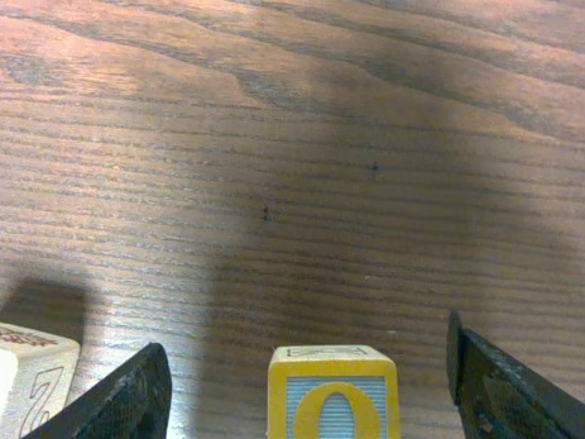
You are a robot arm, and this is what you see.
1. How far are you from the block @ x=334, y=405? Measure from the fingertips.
1.0 cm
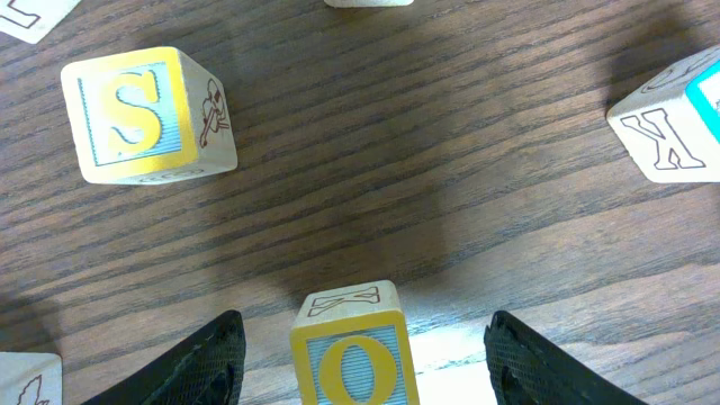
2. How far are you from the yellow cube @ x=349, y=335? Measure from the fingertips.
0.5 cm
